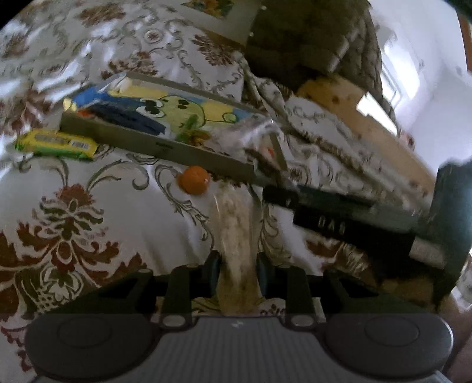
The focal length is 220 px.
**Question:** Please state where the yellow-green bar is relative to the camera as three numbers (x, y, z) in m, using axes x right, y down, z forward.
**Answer:** (-0.216, -0.071, 0.184)

**Question:** Estimate the offset from the camera to the small orange ball-shaped snack in m, expressed along x right, y down, z forward.
**Answer:** (-0.054, -0.029, 0.256)

